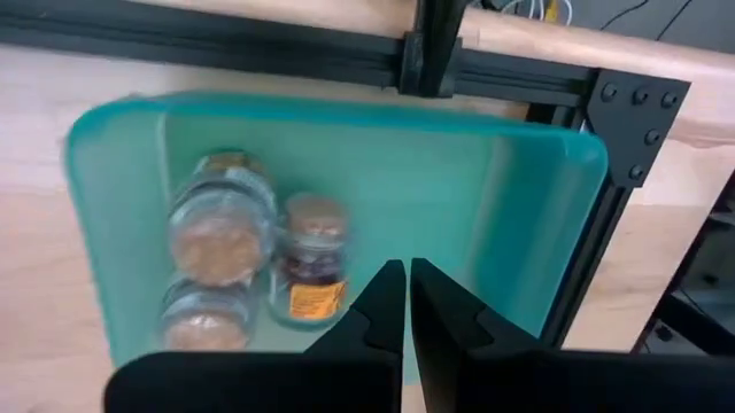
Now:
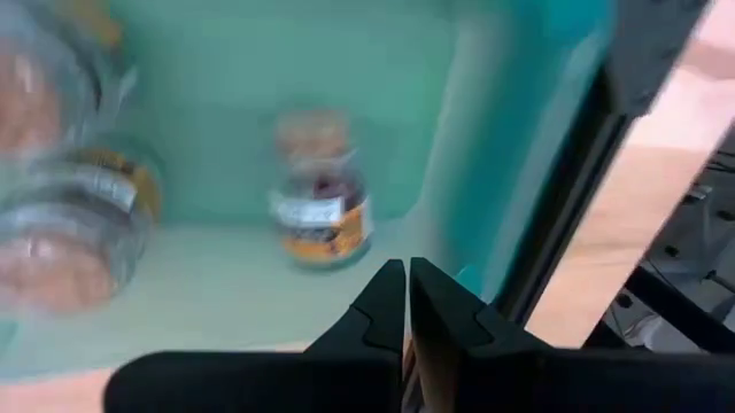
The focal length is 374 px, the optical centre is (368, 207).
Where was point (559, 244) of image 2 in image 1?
[579, 292]
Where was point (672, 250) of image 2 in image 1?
[710, 278]
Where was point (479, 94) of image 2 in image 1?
[502, 177]
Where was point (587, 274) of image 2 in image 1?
[609, 316]
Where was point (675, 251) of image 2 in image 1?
[714, 279]
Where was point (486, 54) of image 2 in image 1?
[506, 148]
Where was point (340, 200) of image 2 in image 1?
hidden
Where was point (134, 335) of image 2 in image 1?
hidden
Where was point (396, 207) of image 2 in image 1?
hidden
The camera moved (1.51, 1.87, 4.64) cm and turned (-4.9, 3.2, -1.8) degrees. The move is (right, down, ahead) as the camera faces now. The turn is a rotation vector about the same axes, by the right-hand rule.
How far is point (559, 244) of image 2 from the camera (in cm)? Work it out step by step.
Same point in image 1: (579, 292)
Lens distortion: small
With the camera's turn undone = (579, 292) rotated by (4.9, -3.2, 1.8) degrees = (547, 263)
Disparity in y = 263 - 244 = 19 px
Pixels from centre = 263 - 207 = 56 px
Depth = (focal length * move down - pixels from centre * move ahead) / disparity = (374 * 1.87 - 56 * 4.64) / 19 = (699.38 - 259.84) / 19 = 439.54 / 19 = 23.1 cm
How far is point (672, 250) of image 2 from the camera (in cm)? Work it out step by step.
Same point in image 1: (710, 278)
Lens distortion: small
With the camera's turn undone = (710, 278) rotated by (4.9, -3.2, 1.8) degrees = (668, 252)
Disparity in x = 668 - 672 = -4 px, too small to triangulate
Depth by eye ≈ 157.5 cm
